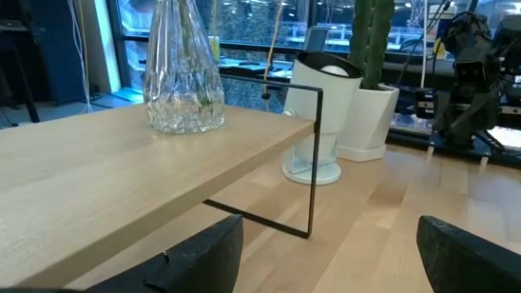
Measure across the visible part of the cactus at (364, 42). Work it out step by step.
Actual span ≈ 6.7 cm
Endpoints: (350, 40), (386, 45)
Span in the image = √((386 - 350)² + (45 - 40)²) = 36 px
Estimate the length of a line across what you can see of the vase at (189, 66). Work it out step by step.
Actual span ≈ 5.7 cm
Endpoints: (146, 66), (217, 66)
Span in the image = 217 - 146 = 71 px
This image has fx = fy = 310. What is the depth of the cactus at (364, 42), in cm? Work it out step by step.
Depth = focal length · actual span / span in the image = 310 · 6.7 / 36 = 57.7 cm
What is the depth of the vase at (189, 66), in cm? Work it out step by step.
Depth = focal length · actual span / span in the image = 310 · 5.7 / 71 = 24.9 cm
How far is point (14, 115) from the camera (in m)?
3.05
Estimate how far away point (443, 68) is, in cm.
99.2
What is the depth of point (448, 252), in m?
0.09
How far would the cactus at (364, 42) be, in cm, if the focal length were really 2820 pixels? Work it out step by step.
Depth = focal length · actual span / span in the image = 2820 · 6.7 / 36 = 524.8 cm
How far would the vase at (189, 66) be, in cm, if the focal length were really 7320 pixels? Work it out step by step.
Depth = focal length · actual span / span in the image = 7320 · 5.7 / 71 = 587.7 cm
